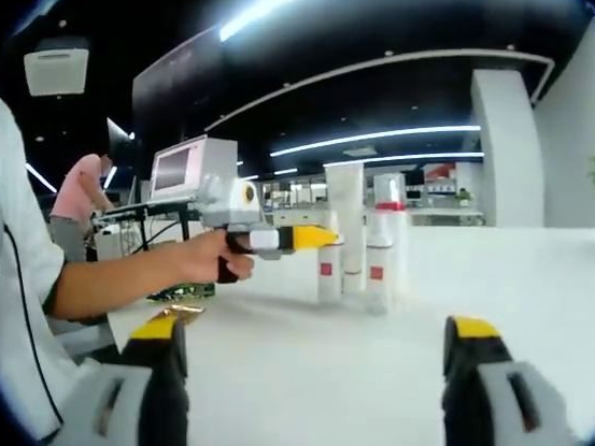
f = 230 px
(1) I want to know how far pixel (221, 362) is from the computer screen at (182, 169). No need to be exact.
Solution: 838mm
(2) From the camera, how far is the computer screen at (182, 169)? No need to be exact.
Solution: 821mm
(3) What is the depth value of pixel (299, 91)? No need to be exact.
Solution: 3264mm
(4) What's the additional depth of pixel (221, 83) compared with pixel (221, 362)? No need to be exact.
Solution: 512mm
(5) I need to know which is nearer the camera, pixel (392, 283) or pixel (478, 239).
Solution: pixel (392, 283)
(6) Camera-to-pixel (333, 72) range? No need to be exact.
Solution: 2529mm
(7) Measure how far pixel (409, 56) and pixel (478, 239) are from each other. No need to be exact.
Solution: 2420mm
